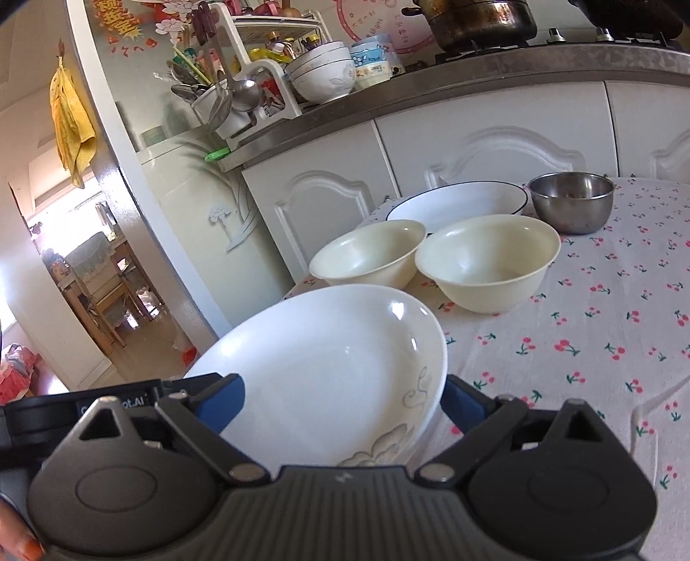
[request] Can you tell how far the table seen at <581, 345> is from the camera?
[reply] 15.0 centimeters
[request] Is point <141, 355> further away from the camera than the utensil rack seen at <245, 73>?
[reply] Yes
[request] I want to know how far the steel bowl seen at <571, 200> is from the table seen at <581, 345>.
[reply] 14.8 centimeters
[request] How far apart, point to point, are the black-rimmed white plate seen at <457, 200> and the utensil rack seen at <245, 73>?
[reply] 49.0 centimeters
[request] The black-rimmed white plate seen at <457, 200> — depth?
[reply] 38.1 centimeters
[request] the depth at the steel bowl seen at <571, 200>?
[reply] 22.1 centimeters
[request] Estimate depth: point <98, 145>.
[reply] 51.1 centimeters
